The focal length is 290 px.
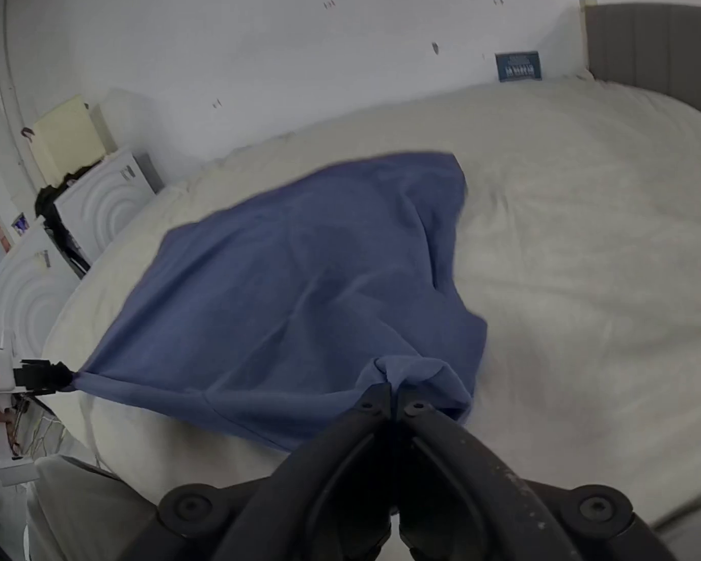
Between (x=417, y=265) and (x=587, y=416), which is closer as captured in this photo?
(x=587, y=416)

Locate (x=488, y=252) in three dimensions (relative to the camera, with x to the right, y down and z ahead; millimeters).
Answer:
(131, -26, 254)

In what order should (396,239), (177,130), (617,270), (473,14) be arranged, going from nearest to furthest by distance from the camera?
(617,270)
(396,239)
(473,14)
(177,130)

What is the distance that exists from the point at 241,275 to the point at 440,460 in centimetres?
33.0

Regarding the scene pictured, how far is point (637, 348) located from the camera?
13.2 cm

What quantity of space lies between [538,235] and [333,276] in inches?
8.16

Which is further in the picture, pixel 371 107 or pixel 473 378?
pixel 371 107

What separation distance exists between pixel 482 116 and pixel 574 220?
1.375 ft

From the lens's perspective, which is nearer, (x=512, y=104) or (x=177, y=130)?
(x=512, y=104)

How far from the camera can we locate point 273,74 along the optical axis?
980 millimetres

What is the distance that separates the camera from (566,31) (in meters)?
0.58

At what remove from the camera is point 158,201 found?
42.54 inches

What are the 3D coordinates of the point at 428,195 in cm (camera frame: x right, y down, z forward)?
(9.0, -10.0, 32.1)

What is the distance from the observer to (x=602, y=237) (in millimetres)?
204

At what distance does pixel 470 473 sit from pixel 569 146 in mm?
478

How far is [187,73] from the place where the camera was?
1.00 meters

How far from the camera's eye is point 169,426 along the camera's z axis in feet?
0.82

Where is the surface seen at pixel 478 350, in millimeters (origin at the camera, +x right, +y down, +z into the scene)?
(89, 52, 188)

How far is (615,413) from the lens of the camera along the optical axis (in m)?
0.12

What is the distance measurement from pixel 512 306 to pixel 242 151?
1.24 metres

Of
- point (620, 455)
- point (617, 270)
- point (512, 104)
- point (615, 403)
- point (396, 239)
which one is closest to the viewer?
point (620, 455)

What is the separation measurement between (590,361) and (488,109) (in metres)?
0.64

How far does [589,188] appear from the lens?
251mm
